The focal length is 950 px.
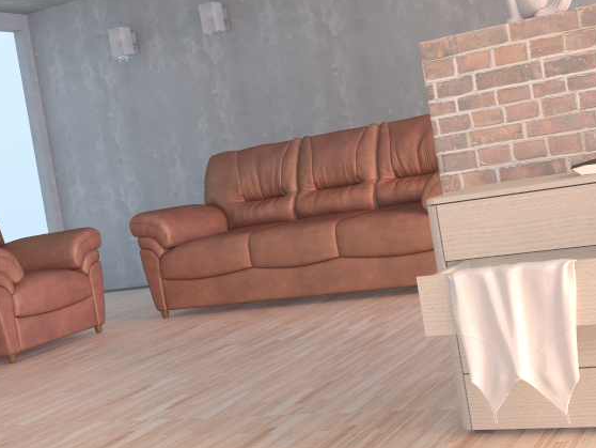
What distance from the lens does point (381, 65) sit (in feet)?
22.2

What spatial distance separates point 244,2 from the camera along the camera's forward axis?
722cm

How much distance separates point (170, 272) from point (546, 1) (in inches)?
136

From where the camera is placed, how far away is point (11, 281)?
5.02 meters

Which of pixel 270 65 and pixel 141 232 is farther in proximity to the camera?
pixel 270 65

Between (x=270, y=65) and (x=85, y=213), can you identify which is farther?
(x=85, y=213)

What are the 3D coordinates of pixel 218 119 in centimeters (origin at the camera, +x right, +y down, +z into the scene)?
(-62, -82, 746)

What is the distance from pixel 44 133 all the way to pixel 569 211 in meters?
6.71

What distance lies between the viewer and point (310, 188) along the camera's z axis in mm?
5968

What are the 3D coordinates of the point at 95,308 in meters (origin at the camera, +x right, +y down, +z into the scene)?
(-1.18, 0.49, 5.58)

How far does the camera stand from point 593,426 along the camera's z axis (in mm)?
2252

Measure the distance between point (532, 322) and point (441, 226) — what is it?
0.39 metres

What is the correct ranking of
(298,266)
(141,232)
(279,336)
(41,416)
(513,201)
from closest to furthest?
1. (513,201)
2. (41,416)
3. (279,336)
4. (298,266)
5. (141,232)

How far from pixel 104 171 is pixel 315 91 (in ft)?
6.91

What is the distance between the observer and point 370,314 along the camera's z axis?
15.1ft

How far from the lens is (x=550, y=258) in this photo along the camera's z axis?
7.84ft

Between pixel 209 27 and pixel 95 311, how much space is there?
261 cm

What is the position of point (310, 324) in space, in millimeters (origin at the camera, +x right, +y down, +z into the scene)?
(60, 487, 4619)

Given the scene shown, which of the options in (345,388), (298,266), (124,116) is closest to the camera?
(345,388)

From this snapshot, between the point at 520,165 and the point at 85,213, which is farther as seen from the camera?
the point at 85,213

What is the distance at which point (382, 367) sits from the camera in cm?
339

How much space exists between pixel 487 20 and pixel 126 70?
3057 millimetres

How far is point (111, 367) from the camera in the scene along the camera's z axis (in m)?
4.37
